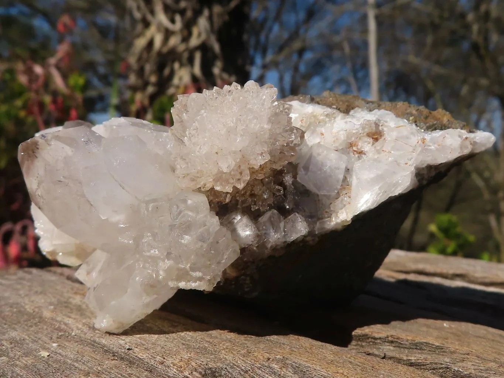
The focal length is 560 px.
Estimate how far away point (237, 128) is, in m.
0.139
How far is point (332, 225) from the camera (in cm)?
14.3
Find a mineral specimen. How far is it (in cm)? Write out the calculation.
Position in the image: (212, 187)
Opposite edges: (36, 226), (488, 134)
Span in the image = sqrt((488 - 36)^2 + (226 - 134)^2) = 461 px
True span: about 12.0 cm
Distance from the camera = focal length * true span / span in the image = 560 * 12.0 / 461 = 14.6 cm
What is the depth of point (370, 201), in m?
0.142
